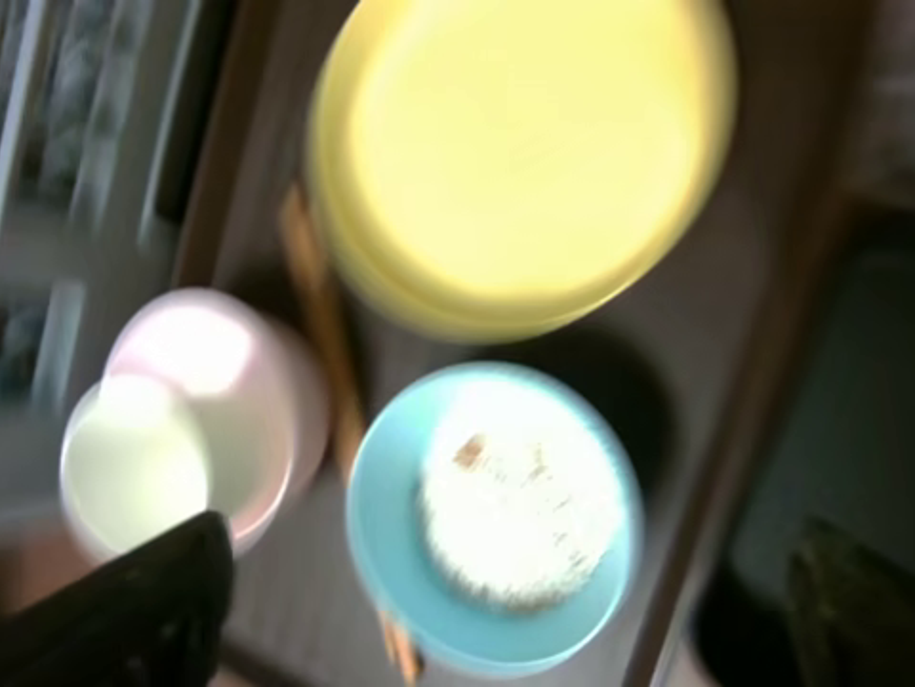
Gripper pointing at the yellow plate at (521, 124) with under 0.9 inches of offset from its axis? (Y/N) N
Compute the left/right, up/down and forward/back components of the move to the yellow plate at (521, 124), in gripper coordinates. right 0.3 inches, up 1.7 inches and forward 8.8 inches
